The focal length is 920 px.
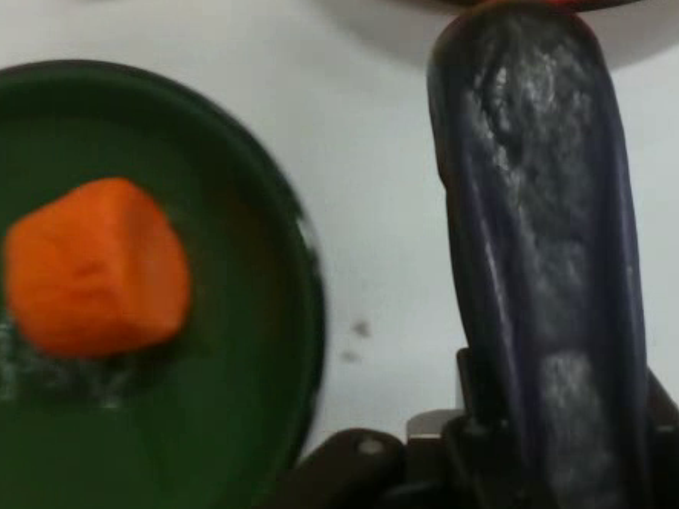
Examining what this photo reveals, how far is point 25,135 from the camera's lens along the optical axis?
38.2 centimetres

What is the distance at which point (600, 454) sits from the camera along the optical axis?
144 mm

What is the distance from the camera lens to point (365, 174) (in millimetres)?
378

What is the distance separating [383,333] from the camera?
14.35 inches

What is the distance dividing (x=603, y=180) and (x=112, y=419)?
0.26 m

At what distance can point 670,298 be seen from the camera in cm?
34.7

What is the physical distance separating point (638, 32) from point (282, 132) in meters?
0.15

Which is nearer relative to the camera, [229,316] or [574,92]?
[574,92]

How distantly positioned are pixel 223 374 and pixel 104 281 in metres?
0.07

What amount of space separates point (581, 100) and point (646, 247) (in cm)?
21.4

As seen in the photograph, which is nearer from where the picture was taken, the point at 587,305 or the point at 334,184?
the point at 587,305

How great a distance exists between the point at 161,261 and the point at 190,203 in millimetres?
36

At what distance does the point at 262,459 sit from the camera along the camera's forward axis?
13.94 inches

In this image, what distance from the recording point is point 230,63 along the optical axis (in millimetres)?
398

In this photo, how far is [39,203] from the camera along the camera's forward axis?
0.39m

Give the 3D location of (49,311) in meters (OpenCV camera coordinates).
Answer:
(-0.098, 0.019, 0.324)

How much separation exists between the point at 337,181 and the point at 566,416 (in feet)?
0.80

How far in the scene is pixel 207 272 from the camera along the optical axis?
374mm

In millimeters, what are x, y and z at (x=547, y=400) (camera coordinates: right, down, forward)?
(33, 23, 144)

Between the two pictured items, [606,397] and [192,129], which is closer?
[606,397]

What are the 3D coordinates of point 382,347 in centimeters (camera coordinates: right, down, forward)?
(1.7, 3.6, 36.4)
